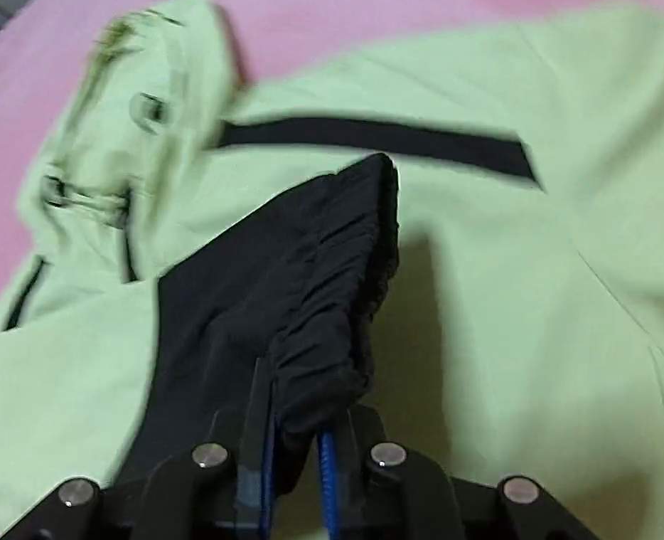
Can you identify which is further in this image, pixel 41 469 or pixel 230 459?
pixel 41 469

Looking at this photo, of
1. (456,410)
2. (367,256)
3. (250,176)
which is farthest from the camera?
(250,176)

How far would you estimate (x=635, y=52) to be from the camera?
0.17m

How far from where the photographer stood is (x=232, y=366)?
151 millimetres

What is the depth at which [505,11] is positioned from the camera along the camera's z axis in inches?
9.57

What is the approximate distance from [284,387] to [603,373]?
13.4cm

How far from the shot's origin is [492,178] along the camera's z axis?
0.19 m

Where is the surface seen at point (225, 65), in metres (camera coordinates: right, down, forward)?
(-0.075, -0.146, 0.282)

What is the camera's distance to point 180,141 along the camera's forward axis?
10.65 inches

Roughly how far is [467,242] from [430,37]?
0.13 metres

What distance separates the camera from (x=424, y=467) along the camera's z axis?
7.4 cm

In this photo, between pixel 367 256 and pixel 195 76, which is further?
pixel 195 76

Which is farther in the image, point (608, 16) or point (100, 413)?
point (100, 413)

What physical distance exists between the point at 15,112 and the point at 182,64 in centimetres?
49.1

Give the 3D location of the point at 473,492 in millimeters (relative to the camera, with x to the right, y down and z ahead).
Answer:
(27, 41, 71)

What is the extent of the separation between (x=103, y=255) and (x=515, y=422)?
282mm

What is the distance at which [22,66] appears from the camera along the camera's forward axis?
2.132 feet

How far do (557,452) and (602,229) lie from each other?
0.10m

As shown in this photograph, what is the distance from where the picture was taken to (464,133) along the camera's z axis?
0.672 ft

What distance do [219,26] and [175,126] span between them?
0.10 meters

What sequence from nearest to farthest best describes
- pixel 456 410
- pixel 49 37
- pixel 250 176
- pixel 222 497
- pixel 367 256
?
pixel 222 497 → pixel 367 256 → pixel 456 410 → pixel 250 176 → pixel 49 37

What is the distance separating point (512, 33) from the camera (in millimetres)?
211

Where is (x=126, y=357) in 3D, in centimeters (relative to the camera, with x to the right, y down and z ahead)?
(-13.1, 5.8, 25.6)
